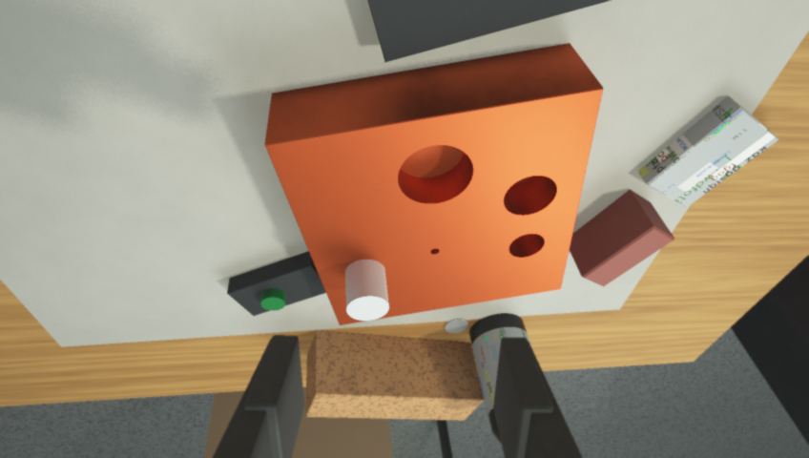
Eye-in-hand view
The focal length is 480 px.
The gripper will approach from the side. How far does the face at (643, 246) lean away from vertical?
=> 90°
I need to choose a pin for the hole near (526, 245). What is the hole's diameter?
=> 2 cm
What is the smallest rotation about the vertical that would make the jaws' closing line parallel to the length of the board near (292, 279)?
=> 21°
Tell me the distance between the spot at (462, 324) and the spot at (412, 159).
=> 22 cm
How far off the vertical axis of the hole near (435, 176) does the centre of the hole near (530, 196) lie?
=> 6 cm
